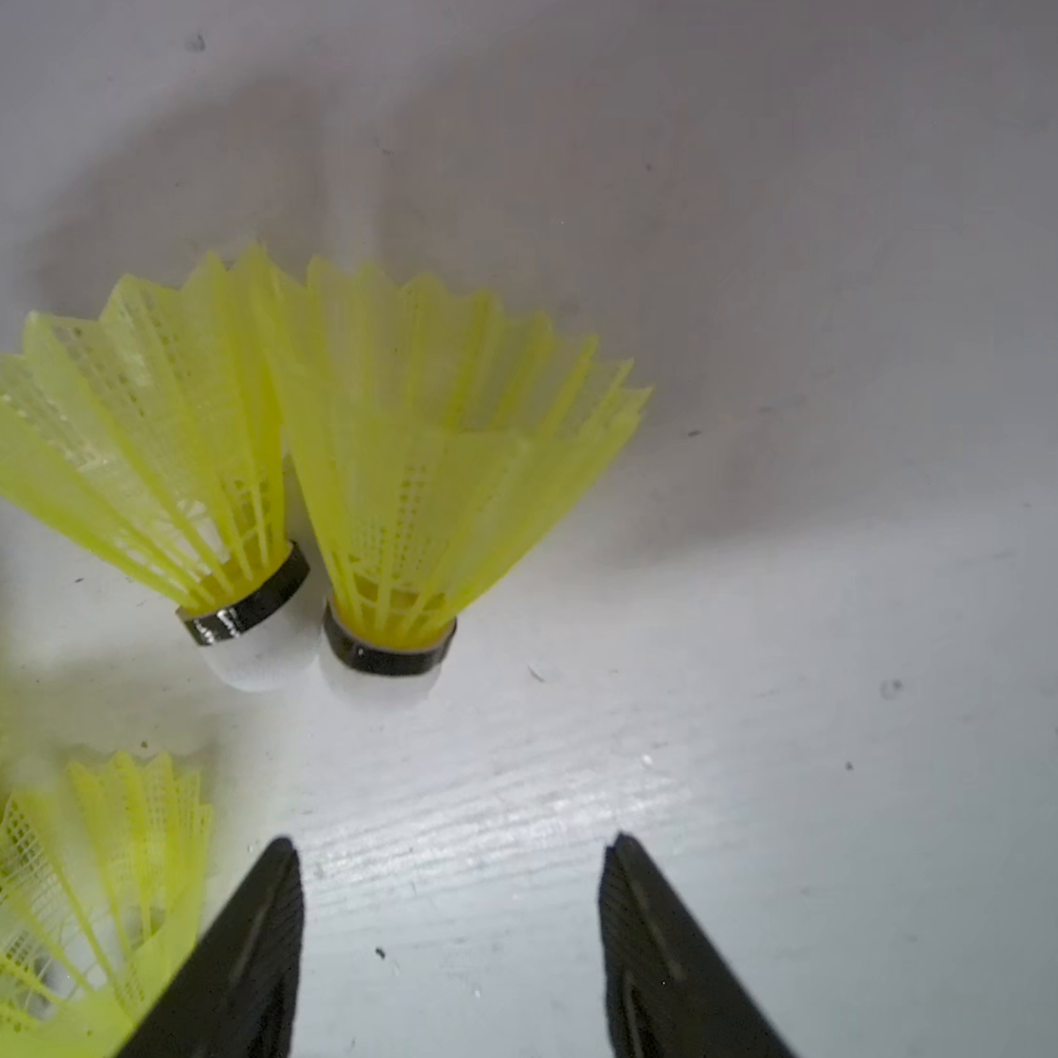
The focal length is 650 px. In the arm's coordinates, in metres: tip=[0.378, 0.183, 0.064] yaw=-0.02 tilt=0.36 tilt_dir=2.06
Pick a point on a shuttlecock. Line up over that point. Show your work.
Shuttlecock: at (120, 426)
Going straight down, the gripper lands at: (483, 707)
Error right in the image ~ -0.059 m
Error up in the image ~ 0.060 m
Image right, in the arm's axes = (cos(yaw), sin(yaw)) = (cos(-0.02), sin(-0.02)) = (1.000, -0.020)
Image up, in the arm's axes = (-sin(yaw), cos(yaw)) = (0.020, 1.000)
Move = error right * image right + error up * image up = -0.059 * (1.000, -0.020) + 0.060 * (0.020, 1.000) = (-0.058, 0.061) m
New position = tip + move = (0.378, 0.183) + (-0.058, 0.061) = (0.320, 0.244) m
Distance to move = sqrt((-0.058)**2 + 0.061**2) = 0.084 m
Lined up to begin with (within 0.02 m)? 0.084 >= 0.02, so no
